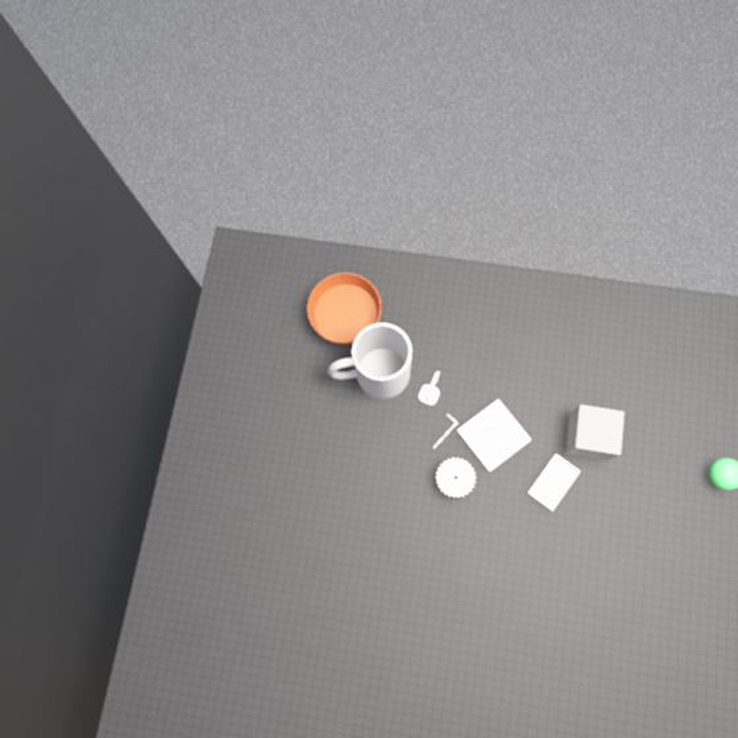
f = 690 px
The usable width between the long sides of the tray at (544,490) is 0.034 m.
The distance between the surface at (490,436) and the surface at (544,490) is 0.099 m.
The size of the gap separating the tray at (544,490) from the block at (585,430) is 0.011 m.
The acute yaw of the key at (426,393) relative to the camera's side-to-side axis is 67°.
